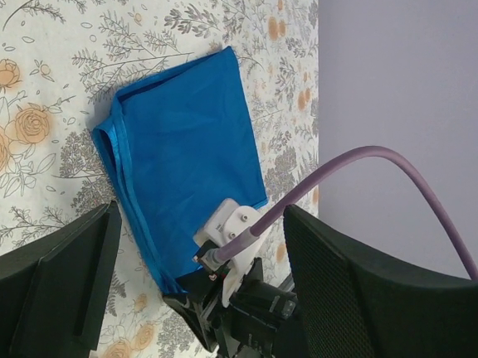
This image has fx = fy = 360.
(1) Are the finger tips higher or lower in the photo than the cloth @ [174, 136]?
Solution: The finger tips are lower in the photo.
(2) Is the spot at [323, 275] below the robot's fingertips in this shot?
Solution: Yes.
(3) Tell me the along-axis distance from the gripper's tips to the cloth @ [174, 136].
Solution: Estimated 19.0 cm.
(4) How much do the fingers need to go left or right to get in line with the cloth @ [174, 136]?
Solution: 3.0 cm to the left to line up with the cloth @ [174, 136].
